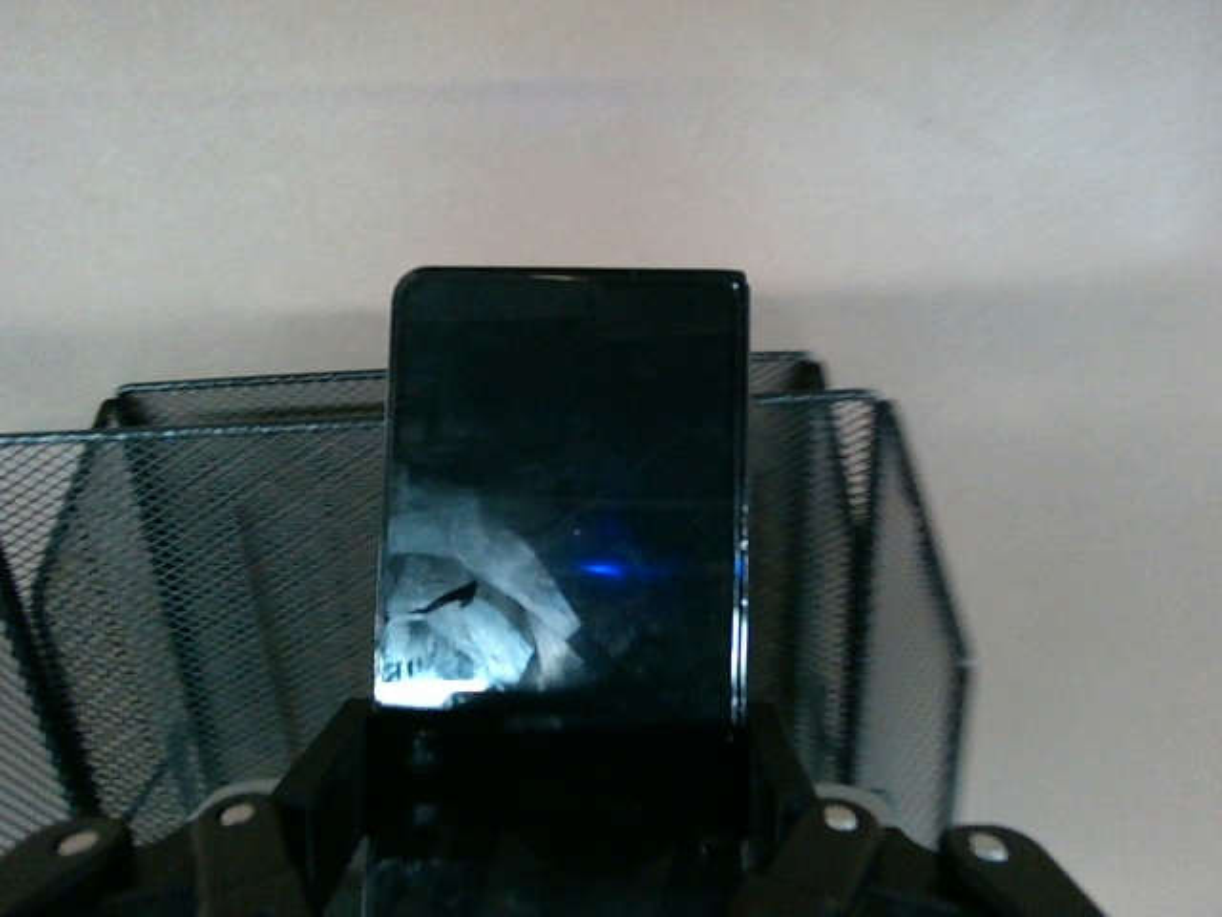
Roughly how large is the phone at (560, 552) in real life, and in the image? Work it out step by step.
Actual span ≈ 8.5 cm
Endpoints: (559, 712), (564, 269)
Apparent span = √((564 - 559)² + (712 - 269)²) = 443 px
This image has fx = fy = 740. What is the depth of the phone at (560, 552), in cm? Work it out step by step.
Depth = focal length · actual span / apparent span = 740 · 8.5 / 443 = 14.2 cm
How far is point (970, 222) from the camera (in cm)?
25.1
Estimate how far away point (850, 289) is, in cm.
25.5
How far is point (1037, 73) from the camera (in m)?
0.24
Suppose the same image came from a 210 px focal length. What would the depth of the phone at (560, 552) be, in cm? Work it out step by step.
Depth = focal length · actual span / apparent span = 210 · 8.5 / 443 = 4.0 cm
